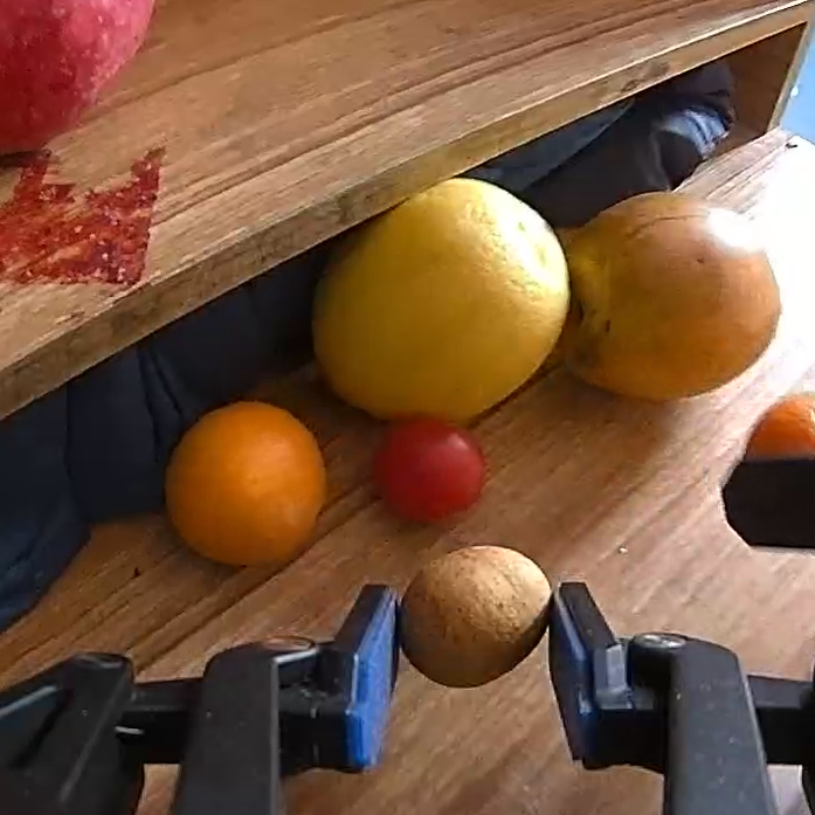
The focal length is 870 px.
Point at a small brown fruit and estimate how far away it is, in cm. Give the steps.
Position in the image: (475, 612)
Opposite edges: (467, 686), (482, 547)
Apparent size = √((482 - 467)² + (686 - 547)²) = 140 px
Actual size ≈ 2.4 cm
Depth = focal length × actual size / apparent size = 870 × 2.4 / 140 = 14.9 cm
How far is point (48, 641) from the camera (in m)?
0.168
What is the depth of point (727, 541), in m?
0.209
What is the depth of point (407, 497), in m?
0.192
